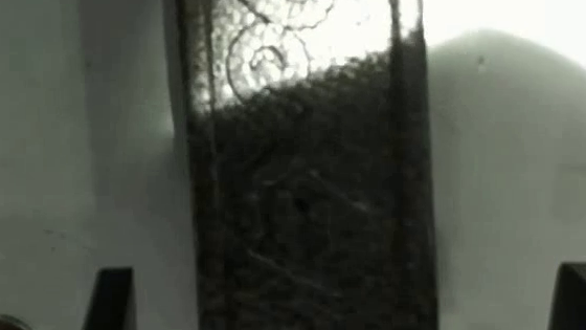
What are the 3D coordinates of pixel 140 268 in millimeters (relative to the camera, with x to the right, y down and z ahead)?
(-37, 25, 183)

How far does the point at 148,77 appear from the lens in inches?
7.26

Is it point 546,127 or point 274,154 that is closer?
point 274,154

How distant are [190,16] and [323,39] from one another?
0.085ft

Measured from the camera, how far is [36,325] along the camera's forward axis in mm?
182

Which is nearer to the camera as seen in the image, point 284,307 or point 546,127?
point 284,307

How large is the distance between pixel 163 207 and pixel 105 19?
4.8 centimetres

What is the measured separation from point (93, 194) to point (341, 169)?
6.7cm

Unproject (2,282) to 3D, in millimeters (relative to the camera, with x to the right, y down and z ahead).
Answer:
(-72, 29, 183)

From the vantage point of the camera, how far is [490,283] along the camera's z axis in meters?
0.18

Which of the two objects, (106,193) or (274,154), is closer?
(274,154)

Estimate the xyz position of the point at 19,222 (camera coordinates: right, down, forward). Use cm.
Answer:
(-6.8, 1.4, 18.3)

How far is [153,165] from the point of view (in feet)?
0.60

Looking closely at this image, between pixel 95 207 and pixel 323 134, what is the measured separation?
0.214ft

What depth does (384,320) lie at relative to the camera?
0.500 ft

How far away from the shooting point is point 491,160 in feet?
0.60

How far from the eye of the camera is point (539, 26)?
18.2 cm

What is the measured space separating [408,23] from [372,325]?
0.192ft

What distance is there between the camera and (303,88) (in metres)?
0.15

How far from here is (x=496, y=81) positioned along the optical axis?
0.599 feet
